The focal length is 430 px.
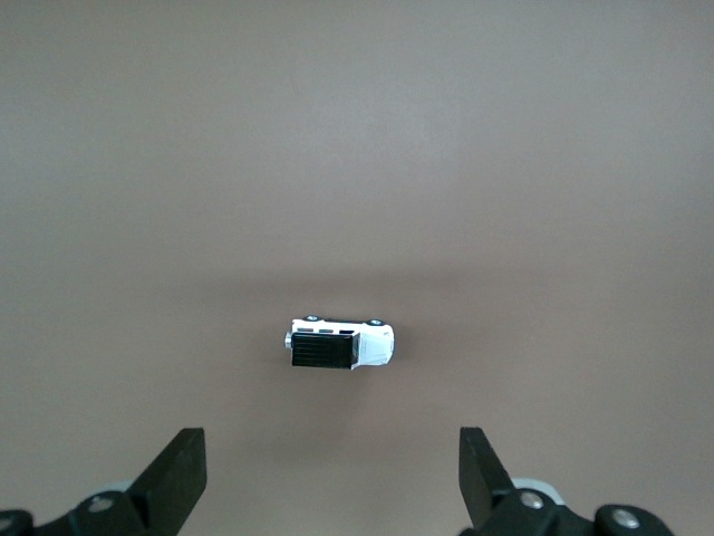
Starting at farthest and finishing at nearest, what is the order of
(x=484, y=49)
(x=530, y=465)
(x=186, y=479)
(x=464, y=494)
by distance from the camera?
(x=530, y=465) → (x=484, y=49) → (x=464, y=494) → (x=186, y=479)

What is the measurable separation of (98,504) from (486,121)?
51.2 centimetres

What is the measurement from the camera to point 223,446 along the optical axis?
58.5cm

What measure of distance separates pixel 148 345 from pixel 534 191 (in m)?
0.525

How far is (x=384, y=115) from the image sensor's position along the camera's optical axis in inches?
19.95

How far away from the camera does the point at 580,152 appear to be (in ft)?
1.688

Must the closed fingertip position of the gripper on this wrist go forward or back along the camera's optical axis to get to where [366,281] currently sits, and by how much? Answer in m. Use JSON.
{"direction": "forward", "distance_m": 0.380}

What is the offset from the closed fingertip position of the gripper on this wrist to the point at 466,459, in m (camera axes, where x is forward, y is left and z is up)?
(-0.026, -0.044, 0.003)

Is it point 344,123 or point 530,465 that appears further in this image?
point 530,465

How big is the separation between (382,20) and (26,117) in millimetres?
432

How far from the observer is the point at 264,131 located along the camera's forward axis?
0.510 m

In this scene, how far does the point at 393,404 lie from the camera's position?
0.575 meters

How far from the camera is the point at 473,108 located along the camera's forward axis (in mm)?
505

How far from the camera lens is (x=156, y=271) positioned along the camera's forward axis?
54.1 centimetres

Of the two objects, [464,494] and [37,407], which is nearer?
[464,494]

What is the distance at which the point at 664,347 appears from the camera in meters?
0.560

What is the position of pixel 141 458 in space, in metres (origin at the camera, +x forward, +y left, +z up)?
(0.587, 0.301, -0.254)

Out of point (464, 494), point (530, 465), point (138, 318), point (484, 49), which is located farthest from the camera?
point (530, 465)

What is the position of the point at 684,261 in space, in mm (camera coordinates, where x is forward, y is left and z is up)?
(539, -408, 14)

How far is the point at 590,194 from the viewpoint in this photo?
52.4 cm

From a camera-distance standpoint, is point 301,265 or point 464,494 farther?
point 301,265

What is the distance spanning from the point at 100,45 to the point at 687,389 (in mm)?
847

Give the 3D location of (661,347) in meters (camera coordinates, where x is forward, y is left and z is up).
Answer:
(0.560, -0.393, -0.098)

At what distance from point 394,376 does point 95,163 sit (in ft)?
1.491

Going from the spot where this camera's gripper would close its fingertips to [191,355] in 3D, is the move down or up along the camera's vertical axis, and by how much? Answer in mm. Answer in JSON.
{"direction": "down", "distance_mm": 45}

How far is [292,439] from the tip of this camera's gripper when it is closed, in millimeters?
457

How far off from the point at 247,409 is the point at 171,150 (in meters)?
0.342
